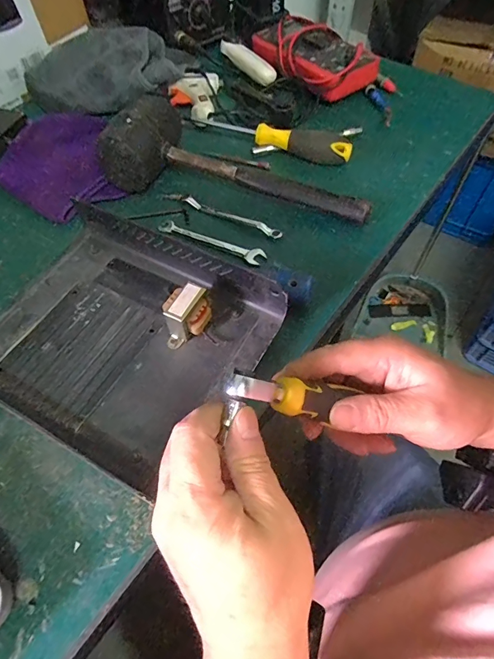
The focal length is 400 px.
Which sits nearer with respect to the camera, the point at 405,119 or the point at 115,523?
the point at 115,523

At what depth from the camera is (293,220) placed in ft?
1.371

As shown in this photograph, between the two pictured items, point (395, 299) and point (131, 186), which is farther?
point (395, 299)

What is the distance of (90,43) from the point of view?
1.854 ft

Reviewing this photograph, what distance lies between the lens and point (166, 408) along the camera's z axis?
0.305 metres

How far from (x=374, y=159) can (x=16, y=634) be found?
21.38 inches

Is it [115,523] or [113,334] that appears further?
[113,334]

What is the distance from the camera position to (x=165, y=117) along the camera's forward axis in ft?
1.467

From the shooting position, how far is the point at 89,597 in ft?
0.856

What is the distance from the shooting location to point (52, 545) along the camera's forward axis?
27.5cm

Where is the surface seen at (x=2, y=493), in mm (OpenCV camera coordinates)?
(-181, 121, 297)

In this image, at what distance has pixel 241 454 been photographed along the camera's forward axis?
0.643 feet

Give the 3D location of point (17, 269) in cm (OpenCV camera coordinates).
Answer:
(-23.5, -6.1, 41.1)

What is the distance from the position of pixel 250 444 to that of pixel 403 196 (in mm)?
370

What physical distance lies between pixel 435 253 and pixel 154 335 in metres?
1.380

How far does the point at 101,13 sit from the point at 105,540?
70.9 centimetres

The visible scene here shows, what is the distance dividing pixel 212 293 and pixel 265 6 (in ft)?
1.667

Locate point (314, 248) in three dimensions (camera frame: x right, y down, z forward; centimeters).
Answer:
(6.9, -8.3, 41.1)

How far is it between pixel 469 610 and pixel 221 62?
688 millimetres

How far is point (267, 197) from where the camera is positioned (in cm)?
42.5

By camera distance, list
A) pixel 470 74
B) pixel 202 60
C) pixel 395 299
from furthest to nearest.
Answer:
pixel 395 299 > pixel 470 74 > pixel 202 60

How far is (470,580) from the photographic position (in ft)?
0.827

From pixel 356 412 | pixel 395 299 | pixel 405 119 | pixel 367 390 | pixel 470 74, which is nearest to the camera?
pixel 356 412
